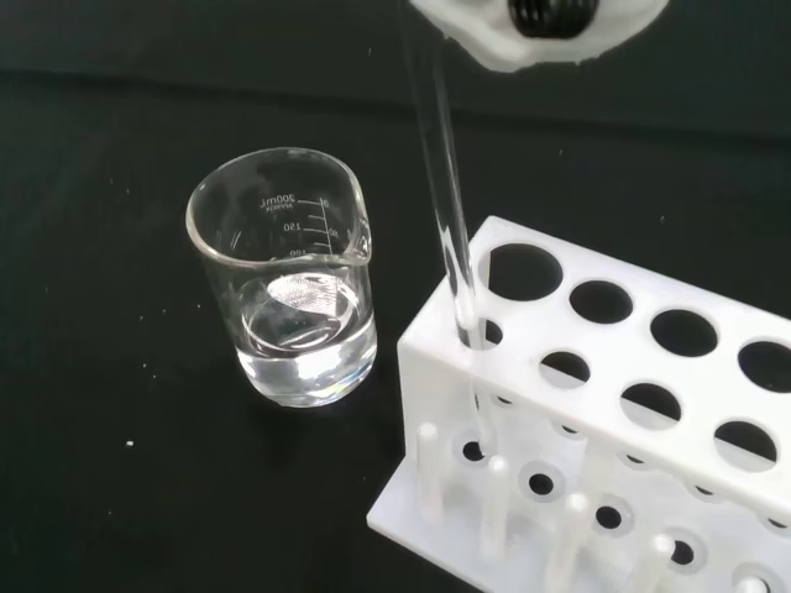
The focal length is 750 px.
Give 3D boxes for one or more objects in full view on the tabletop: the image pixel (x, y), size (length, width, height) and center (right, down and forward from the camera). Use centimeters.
1. clear glass beaker: [282, 236]; [6.8, 6.4, 10.1]; [-4.3, -0.3, 32.6] cm

